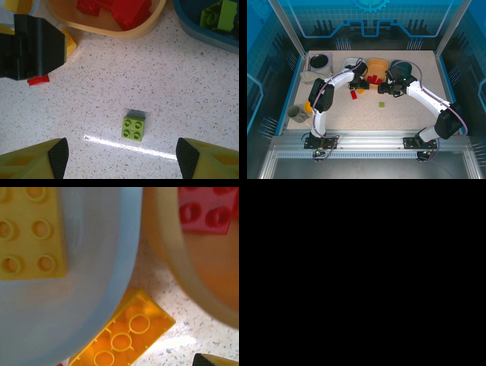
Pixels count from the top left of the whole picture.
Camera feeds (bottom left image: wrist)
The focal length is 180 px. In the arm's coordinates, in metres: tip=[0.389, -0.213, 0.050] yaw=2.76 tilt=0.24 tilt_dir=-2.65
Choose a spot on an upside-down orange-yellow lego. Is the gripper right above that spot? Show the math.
Upside-down orange-yellow lego: at (123, 340)
Spot straight below the gripper: (117, 344)
Offset right in the picture ≈ 0.004 m
Offset up in the picture ≈ 0.003 m
Picture right, in the arm's axes = (cos(yaw), sin(yaw)) = (cos(2.76), sin(2.76)) = (-0.928, 0.372)
Picture up, in the arm's axes = (-sin(yaw), cos(yaw)) = (-0.372, -0.928)
Move = offset right * picture right + offset up * picture up = 0.004 * (-0.928, 0.372) + 0.003 * (-0.372, -0.928) = (-0.005, -0.001) m
Target = tip + move = (0.389, -0.213) + (-0.005, -0.001) = (0.384, -0.214) m
Distance to move = sqrt((-0.005)^2 + (-0.001)^2) = 0.005 m
Lined up (within 0.02 m)? 0.005 < 0.02, so yes
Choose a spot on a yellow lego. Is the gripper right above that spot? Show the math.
Yellow lego: at (24, 230)
Spot straight below the gripper: (117, 344)
Offset right in the picture ≈ -0.044 m
Offset up in the picture ≈ 0.066 m
Picture right, in the arm's axes = (cos(yaw), sin(yaw)) = (cos(2.76), sin(2.76)) = (-0.928, 0.372)
Picture up, in the arm's axes = (-sin(yaw), cos(yaw)) = (-0.372, -0.928)
Move = offset right * picture right + offset up * picture up = -0.044 * (-0.928, 0.372) + 0.066 * (-0.372, -0.928) = (0.016, -0.078) m
Target = tip + move = (0.389, -0.213) + (0.016, -0.078) = (0.405, -0.291) m
Distance to move = sqrt(0.016^2 + (-0.078)^2) = 0.080 m
Lined up (within 0.02 m)? 0.080 >= 0.02, so no
